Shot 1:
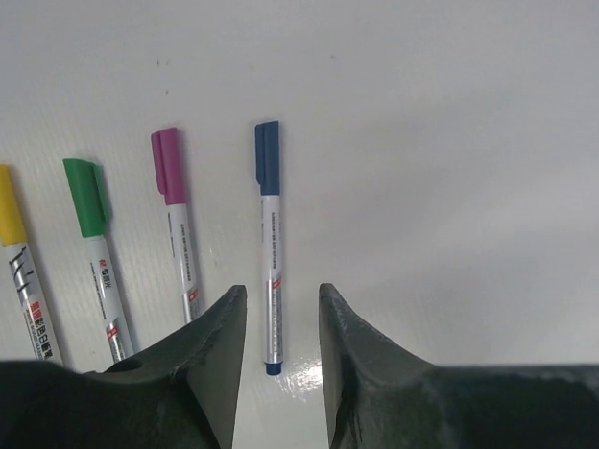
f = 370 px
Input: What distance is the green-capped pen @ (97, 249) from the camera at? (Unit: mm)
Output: 194
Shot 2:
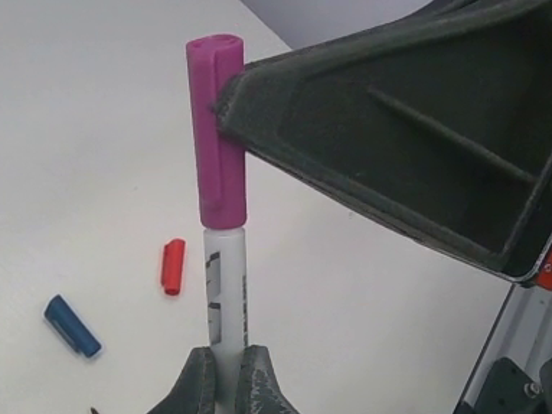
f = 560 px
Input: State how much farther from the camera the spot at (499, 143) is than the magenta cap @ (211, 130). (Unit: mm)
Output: 23
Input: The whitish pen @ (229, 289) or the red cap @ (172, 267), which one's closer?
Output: whitish pen
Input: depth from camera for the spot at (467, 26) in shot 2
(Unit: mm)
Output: 131
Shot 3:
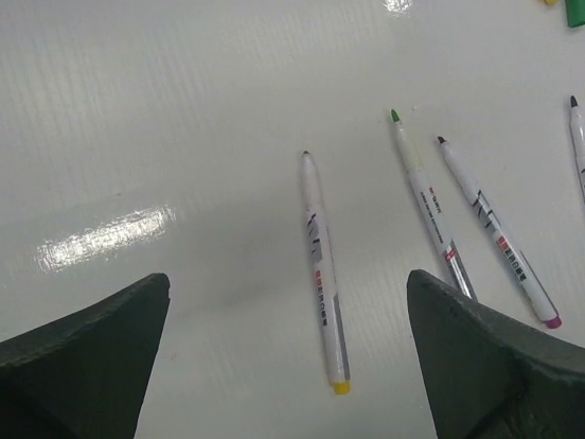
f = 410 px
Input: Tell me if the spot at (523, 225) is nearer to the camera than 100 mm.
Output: no
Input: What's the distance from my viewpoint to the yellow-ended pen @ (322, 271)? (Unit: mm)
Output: 220
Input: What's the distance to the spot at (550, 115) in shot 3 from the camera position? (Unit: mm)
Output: 237
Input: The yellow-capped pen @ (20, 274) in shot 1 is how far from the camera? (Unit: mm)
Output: 191
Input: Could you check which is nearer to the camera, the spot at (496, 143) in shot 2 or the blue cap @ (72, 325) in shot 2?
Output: spot at (496, 143) in shot 2
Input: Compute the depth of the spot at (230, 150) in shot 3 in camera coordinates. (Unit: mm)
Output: 213
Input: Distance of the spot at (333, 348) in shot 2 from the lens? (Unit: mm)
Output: 418
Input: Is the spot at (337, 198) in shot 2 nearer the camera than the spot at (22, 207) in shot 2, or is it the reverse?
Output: spot at (337, 198) in shot 2
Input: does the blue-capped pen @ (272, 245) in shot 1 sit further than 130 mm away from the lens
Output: yes
